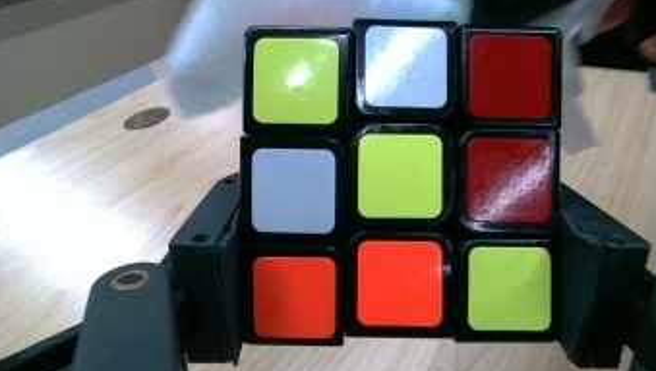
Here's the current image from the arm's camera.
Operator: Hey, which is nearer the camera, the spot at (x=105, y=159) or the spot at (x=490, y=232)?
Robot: The spot at (x=490, y=232).
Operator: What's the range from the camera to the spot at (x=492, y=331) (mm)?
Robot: 79 mm.
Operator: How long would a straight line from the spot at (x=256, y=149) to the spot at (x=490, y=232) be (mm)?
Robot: 47 mm.
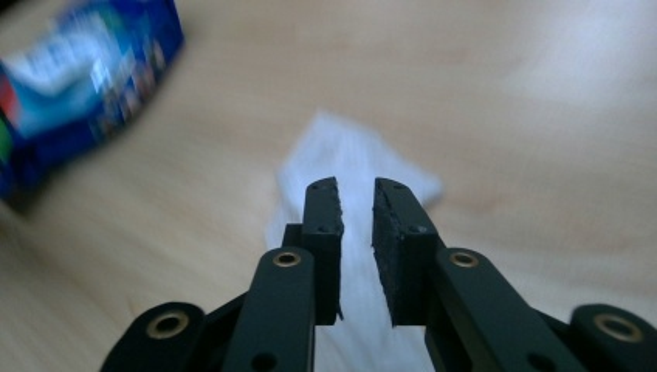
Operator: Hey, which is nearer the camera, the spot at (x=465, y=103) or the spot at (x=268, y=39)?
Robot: The spot at (x=465, y=103).
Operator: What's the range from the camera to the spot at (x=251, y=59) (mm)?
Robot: 297 mm.
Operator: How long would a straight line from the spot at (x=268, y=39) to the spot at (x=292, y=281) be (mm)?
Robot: 295 mm.
